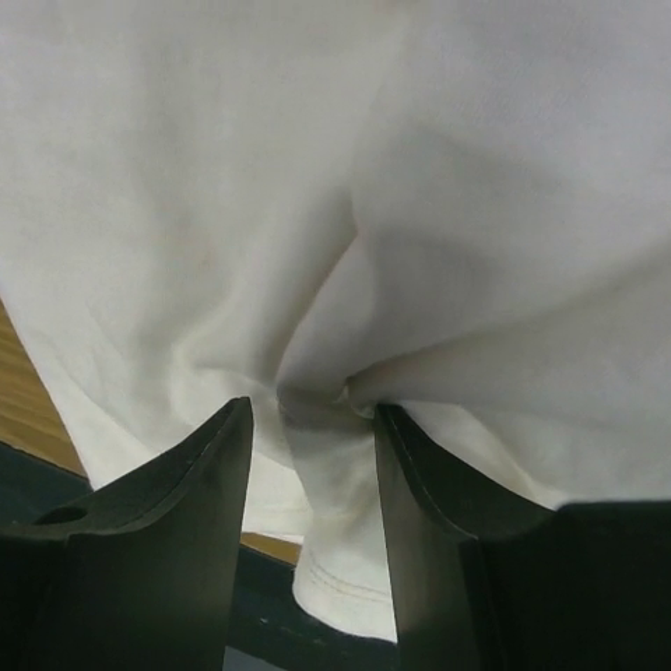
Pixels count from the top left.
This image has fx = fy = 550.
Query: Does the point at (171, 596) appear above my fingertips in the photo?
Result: no
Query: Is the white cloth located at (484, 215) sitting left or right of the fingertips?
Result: right
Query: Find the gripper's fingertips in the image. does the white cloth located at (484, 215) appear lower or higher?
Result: higher
